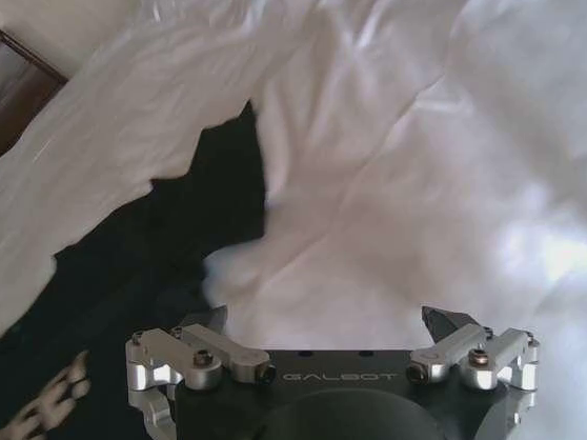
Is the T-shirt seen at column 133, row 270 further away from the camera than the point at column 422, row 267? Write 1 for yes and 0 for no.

1

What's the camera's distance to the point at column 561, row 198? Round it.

21 cm

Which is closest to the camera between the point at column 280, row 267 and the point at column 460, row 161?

The point at column 460, row 161

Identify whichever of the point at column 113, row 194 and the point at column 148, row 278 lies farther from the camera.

The point at column 113, row 194

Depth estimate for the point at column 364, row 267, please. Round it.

26 cm

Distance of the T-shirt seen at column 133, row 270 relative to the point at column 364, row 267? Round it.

29 cm

